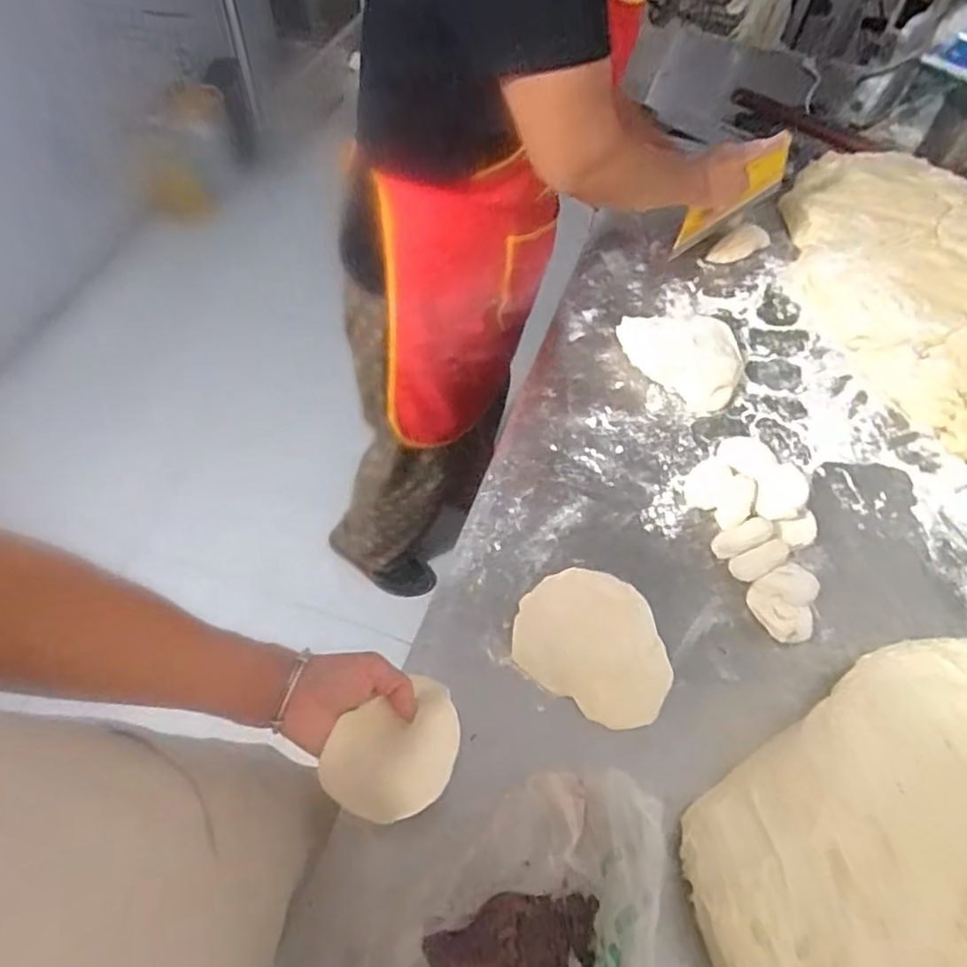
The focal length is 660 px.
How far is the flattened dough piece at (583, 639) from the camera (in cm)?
66.6
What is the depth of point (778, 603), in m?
0.67
